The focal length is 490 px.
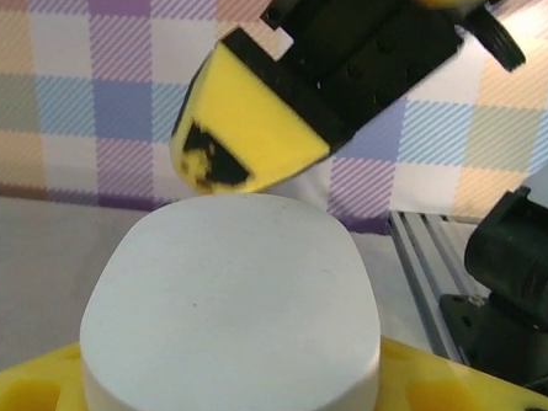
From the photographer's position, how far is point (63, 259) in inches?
20.85

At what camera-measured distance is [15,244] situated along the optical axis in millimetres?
547

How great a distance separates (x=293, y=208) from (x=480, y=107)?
0.647m

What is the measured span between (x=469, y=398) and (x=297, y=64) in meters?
0.150

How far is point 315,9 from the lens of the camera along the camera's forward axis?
187 mm

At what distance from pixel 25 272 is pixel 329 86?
0.438 metres

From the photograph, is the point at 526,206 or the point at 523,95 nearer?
the point at 526,206

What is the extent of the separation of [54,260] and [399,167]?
0.470 m

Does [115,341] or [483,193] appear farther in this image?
[483,193]

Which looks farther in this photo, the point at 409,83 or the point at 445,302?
the point at 445,302

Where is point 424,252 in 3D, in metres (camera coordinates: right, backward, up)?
(0.183, -0.614, -0.057)

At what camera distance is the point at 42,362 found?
7.2 cm

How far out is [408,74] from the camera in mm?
173

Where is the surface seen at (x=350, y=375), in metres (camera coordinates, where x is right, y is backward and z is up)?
(0.008, -0.053, -0.018)

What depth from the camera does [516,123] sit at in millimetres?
669

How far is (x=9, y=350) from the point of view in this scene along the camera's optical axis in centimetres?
39.5

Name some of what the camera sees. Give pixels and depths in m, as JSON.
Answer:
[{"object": "smooth white oval charging case", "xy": [230, 325], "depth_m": 0.057}]

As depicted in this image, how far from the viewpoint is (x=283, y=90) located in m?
0.181
